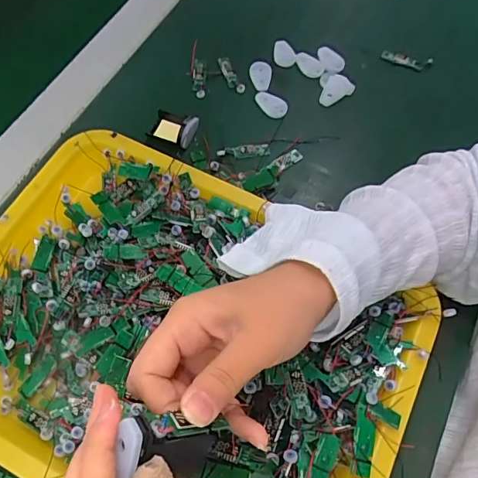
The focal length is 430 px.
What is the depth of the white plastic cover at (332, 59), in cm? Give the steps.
Edge pixels: (317, 50), (343, 70)
Physical span ≈ 3.4 cm
Span in pixels = √((343 - 317)² + (70 - 50)²) = 33 px
Depth = focal length · physical span / span in pixels = 430 · 3.4 / 33 = 44.3 cm
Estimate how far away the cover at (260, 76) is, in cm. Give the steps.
Edge pixels: (260, 60), (260, 91)
Physical span ≈ 3.2 cm
Span in pixels = 91 - 60 = 31 px
Depth = focal length · physical span / span in pixels = 430 · 3.2 / 31 = 44.4 cm
